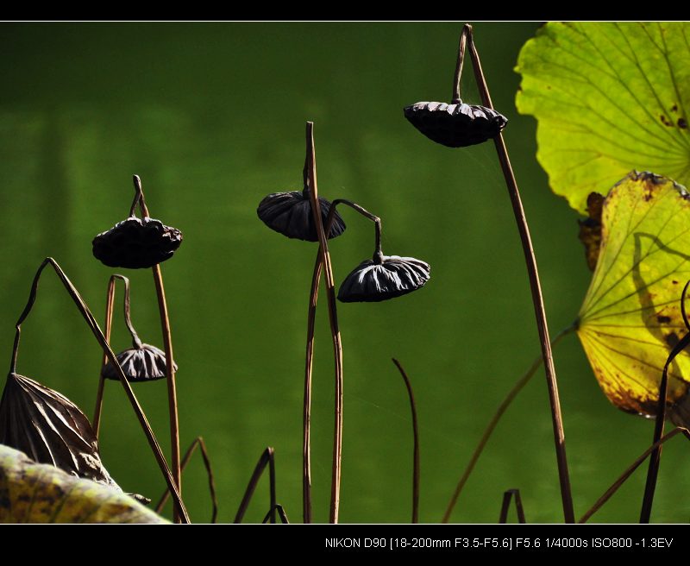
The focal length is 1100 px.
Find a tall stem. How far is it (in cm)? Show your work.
Position in the image: (535, 290)
Edge pixels: (466, 24), (573, 521)
Apparent size = √((573 − 466)² + (521 − 24)²) = 508 px
Actual size ≈ 53.6 cm
Depth = focal length × actual size / apparent size = 1100 × 53.6 / 508 = 116.1 cm
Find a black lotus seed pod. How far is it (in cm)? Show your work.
Position in the image: (455, 122)
Edge pixels: (404, 116), (504, 127)
Apparent size = √((504 − 404)² + (127 − 116)²) = 101 px
Actual size ≈ 9.7 cm
Depth = focal length × actual size / apparent size = 1100 × 9.7 / 101 = 105.6 cm
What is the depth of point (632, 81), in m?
1.493
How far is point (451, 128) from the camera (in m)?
1.054
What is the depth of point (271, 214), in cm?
116.2
